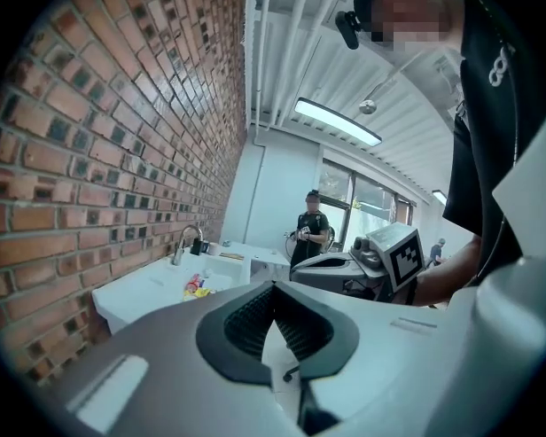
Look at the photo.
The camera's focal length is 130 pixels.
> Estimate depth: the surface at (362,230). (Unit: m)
Around 2.855 m.
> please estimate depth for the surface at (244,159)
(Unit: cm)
Roughly 207.7 cm from the viewpoint.
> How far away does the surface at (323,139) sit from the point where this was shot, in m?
That's 2.165 m.
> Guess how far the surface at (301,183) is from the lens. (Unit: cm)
About 222.9 cm from the camera.
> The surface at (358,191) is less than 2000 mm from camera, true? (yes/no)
No.
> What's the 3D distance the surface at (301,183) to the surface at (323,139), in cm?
They're about 95.2 cm apart.
